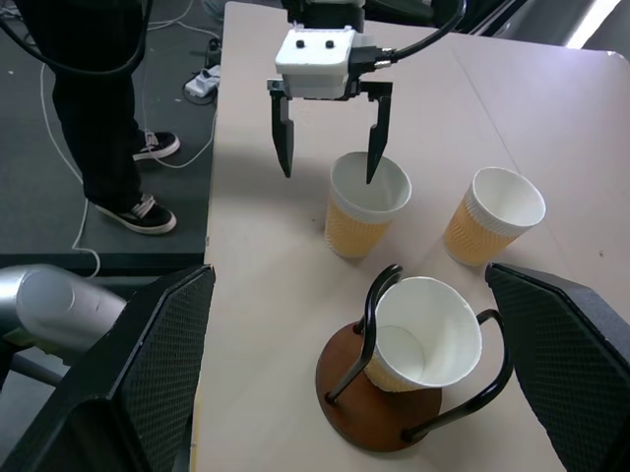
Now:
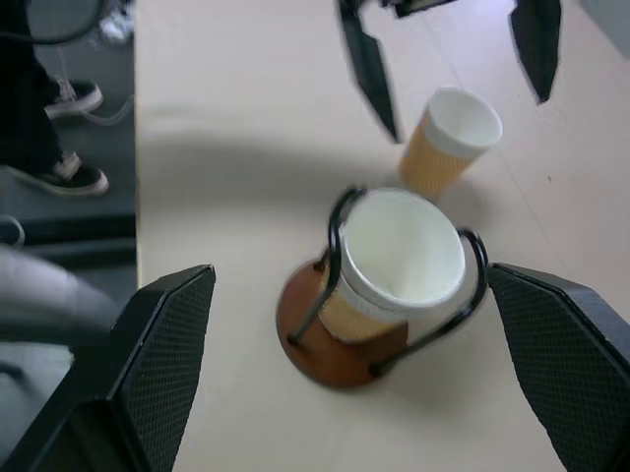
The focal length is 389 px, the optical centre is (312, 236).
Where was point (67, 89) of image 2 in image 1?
[152, 141]
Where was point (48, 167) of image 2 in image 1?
[129, 208]
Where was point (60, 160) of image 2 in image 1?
[139, 202]
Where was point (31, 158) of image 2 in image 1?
[115, 200]
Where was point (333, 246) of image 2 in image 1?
[368, 319]
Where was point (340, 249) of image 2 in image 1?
[374, 324]
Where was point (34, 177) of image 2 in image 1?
[116, 216]
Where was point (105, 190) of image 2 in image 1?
[173, 230]
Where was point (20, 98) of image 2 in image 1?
[114, 149]
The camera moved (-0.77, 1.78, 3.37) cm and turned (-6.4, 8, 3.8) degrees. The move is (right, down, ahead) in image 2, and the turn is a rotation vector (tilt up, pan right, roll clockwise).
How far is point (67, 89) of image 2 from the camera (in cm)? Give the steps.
In image 1: (152, 141)
Lens distortion: small
With the camera's turn undone = (152, 141) rotated by (6.4, -8, -3.8) degrees = (69, 98)
Shift in y = 98 - 89 = 9 px, too small to triangulate
Depth ≈ 114.5 cm
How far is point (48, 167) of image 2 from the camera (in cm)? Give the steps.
In image 1: (129, 208)
Lens distortion: small
With the camera's turn undone = (129, 208) rotated by (6.4, -8, -3.8) degrees = (51, 175)
Shift in y = 175 - 167 = 8 px, too small to triangulate
Depth ≈ 100.6 cm
